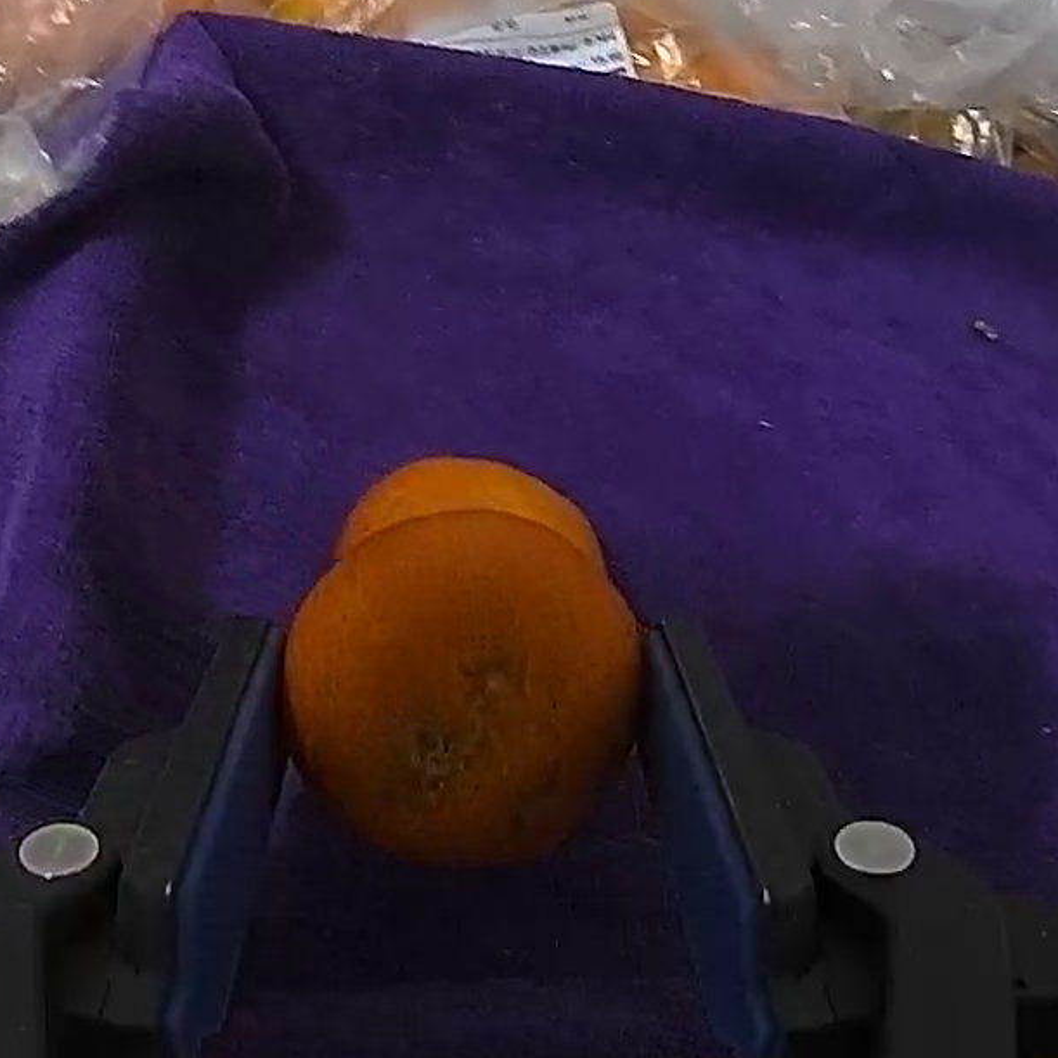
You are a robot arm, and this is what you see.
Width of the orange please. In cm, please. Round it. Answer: 4 centimetres
